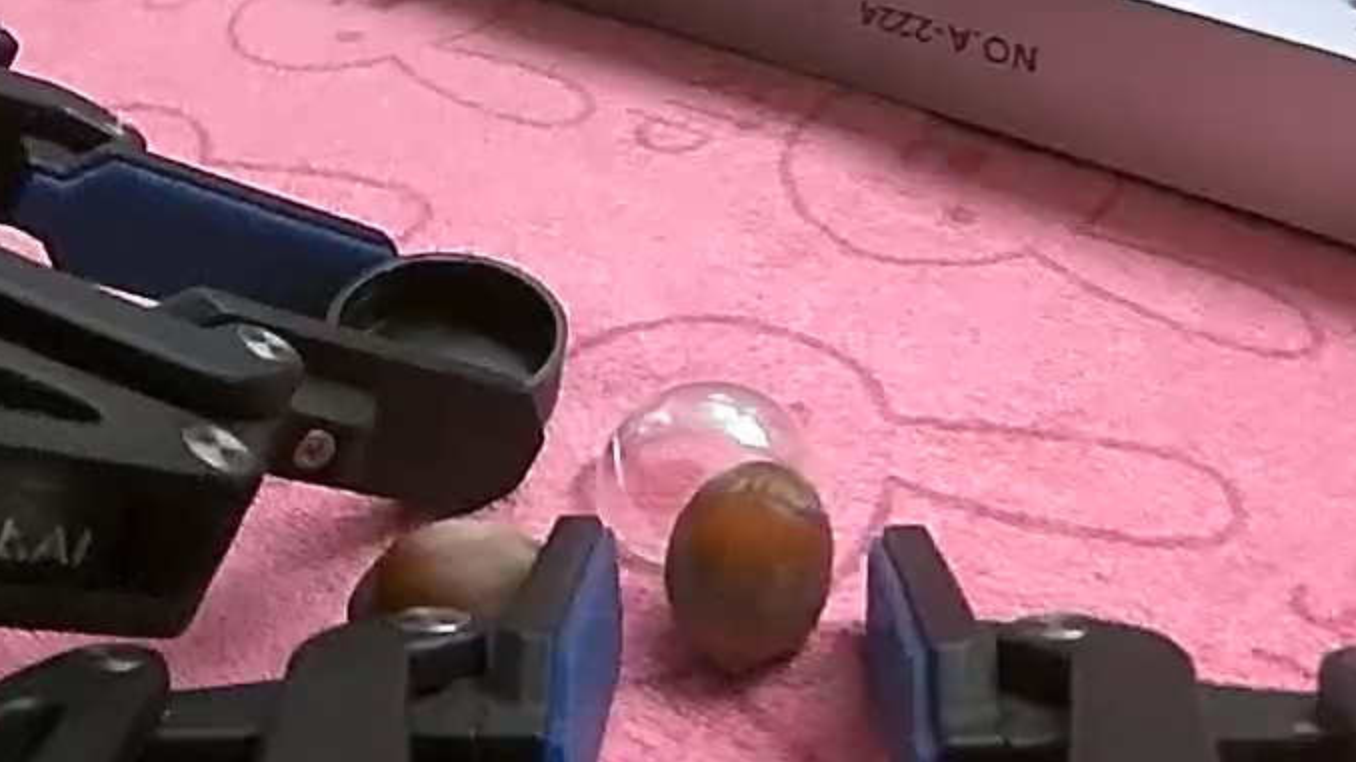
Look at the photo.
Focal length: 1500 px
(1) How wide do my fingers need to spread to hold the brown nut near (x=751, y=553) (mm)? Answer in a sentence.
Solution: A gripper closing on the brown nut near (x=751, y=553) needs an opening of about 19 mm.
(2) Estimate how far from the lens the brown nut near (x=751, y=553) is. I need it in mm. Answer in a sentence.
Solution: In this image, the depth of the brown nut near (x=751, y=553) is roughly 161 mm.
